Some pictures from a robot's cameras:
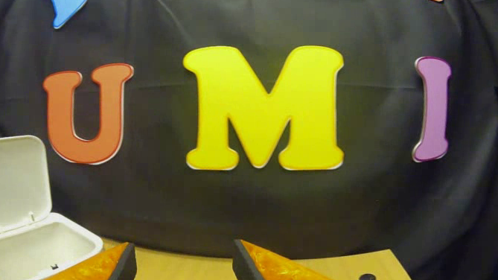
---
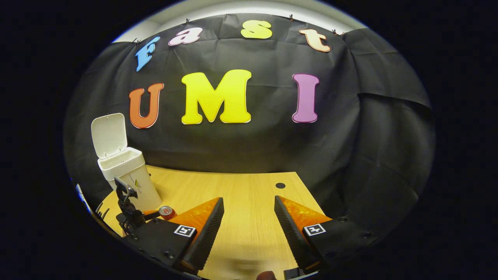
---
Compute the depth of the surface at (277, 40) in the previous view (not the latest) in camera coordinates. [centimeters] Roughly 50.3cm from the viewpoint.
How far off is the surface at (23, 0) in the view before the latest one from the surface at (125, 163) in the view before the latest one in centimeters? roughly 83.5cm
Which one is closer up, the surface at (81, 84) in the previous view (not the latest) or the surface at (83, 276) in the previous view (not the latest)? The surface at (83, 276) in the previous view (not the latest).
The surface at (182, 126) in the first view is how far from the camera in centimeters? The depth is 52.2cm.
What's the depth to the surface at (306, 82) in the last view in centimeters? Its depth is about 54.6cm.
